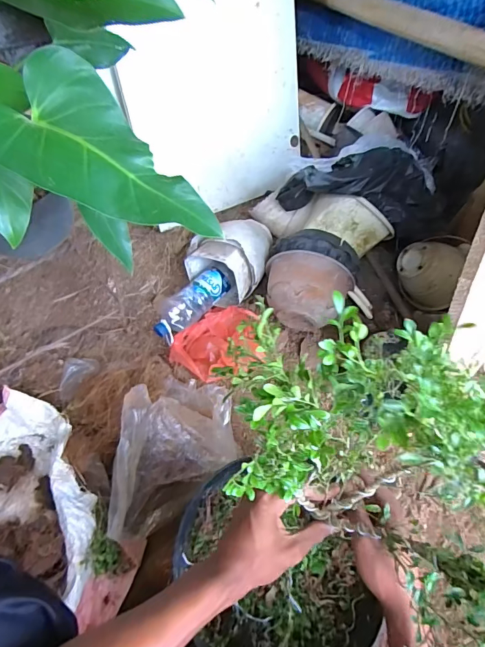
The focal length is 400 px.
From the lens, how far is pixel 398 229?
3.255 ft

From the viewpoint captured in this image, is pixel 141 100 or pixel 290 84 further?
pixel 290 84

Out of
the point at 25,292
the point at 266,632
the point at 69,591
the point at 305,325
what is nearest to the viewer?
the point at 266,632

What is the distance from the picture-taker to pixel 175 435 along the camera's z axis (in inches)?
27.17

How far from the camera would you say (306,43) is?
52.56 inches

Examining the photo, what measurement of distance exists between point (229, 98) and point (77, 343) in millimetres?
779

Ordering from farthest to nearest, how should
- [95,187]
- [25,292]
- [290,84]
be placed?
[290,84] → [25,292] → [95,187]

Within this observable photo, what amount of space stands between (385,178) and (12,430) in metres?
0.959

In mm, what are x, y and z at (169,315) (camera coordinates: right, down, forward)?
(-178, -19, 979)

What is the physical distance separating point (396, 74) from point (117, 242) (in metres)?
1.047

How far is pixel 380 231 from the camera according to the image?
981mm

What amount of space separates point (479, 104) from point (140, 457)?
3.848 ft

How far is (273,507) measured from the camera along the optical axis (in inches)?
15.27

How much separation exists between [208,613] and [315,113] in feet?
5.231

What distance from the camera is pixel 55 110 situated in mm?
359

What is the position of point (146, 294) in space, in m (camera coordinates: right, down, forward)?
(-0.260, -0.077, 1.093)

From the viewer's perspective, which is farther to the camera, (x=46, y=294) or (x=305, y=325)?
(x=46, y=294)

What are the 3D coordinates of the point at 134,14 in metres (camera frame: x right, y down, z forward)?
(-0.118, -0.341, 0.444)

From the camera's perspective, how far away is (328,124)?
1503 millimetres

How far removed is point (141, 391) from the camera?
0.685 meters

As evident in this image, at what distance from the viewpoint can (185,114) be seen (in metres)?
1.091

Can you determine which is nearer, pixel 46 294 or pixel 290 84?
pixel 46 294

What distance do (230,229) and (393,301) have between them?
0.471 metres
